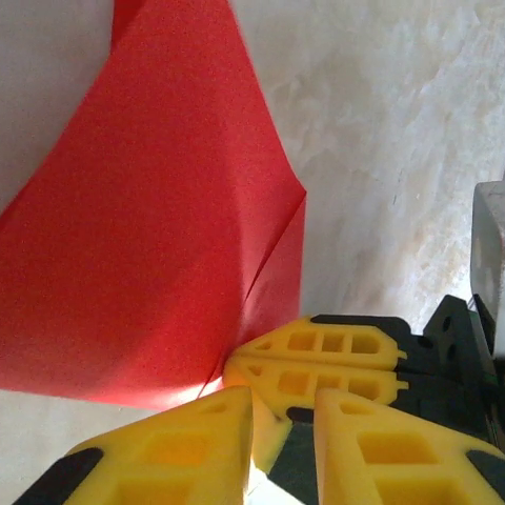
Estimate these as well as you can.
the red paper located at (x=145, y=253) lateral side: left
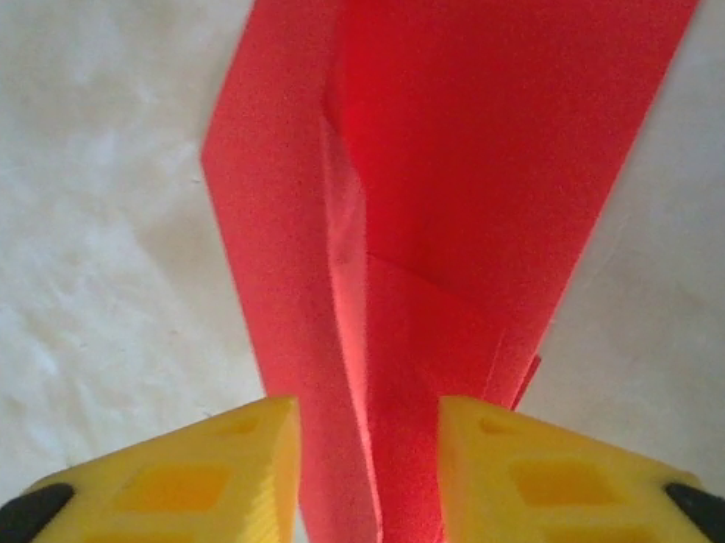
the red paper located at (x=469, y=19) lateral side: right
